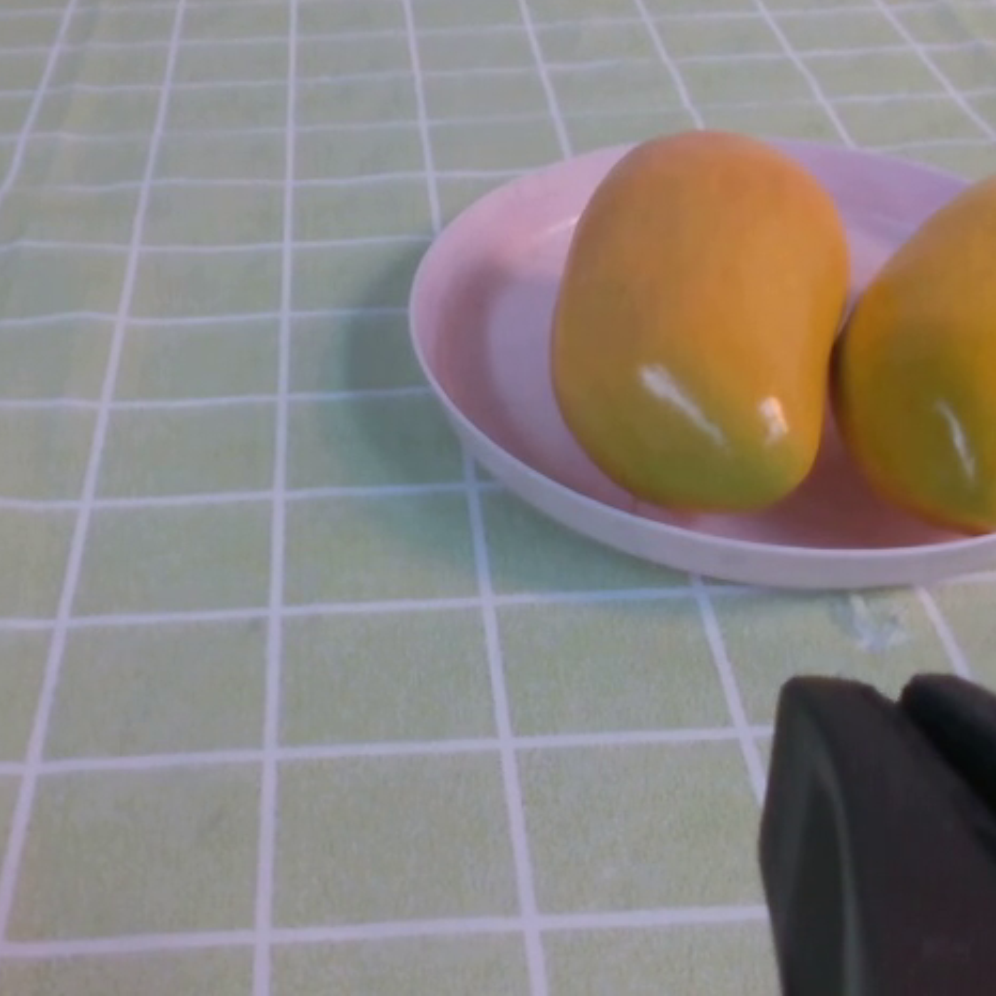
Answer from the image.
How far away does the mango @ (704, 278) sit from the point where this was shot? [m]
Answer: 0.28 meters
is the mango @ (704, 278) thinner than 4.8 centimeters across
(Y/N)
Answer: N
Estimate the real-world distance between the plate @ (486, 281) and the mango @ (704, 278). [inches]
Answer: 4 inches
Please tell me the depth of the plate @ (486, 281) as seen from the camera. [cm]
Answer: 38 centimeters
